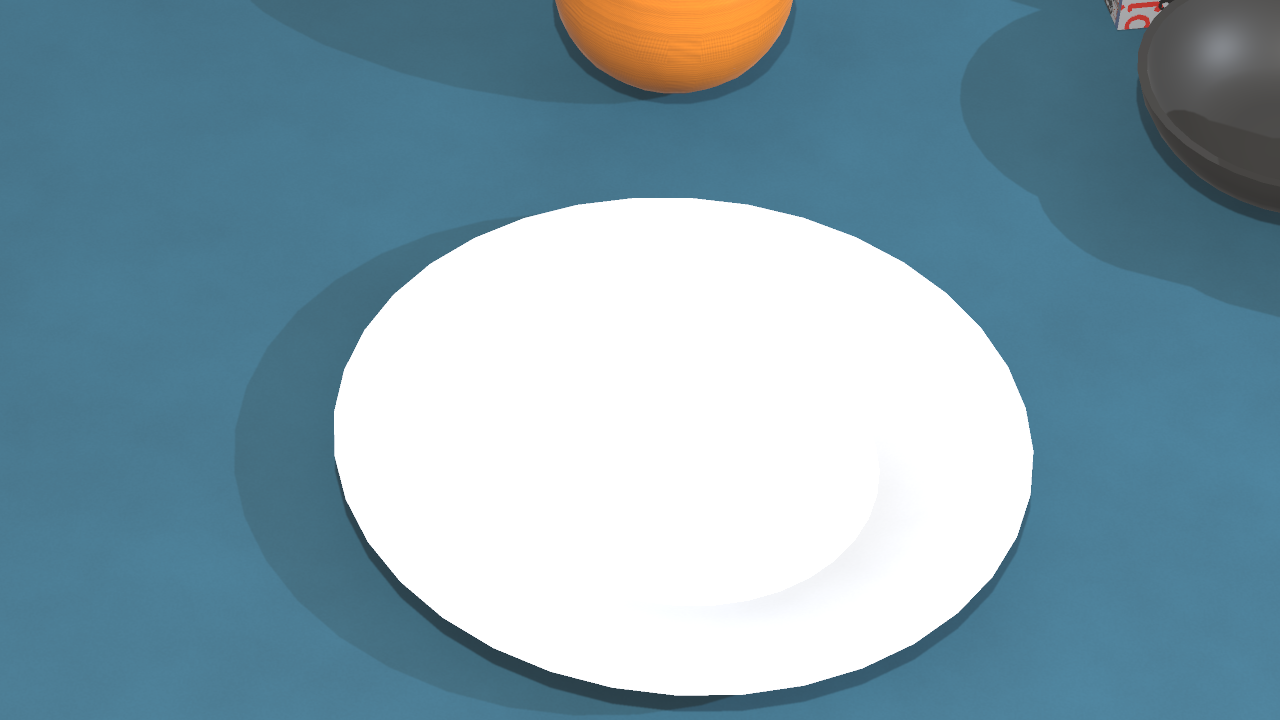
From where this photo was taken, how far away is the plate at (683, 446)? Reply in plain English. Estimated at 117.8 cm.
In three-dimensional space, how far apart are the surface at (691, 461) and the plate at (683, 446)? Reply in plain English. ~0.6 cm
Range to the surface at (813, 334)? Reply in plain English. Estimated at 121.0 cm.
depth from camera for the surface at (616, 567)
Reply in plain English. The surface at (616, 567) sits about 114.3 cm away.
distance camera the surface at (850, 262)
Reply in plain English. The surface at (850, 262) sits about 122.3 cm away.
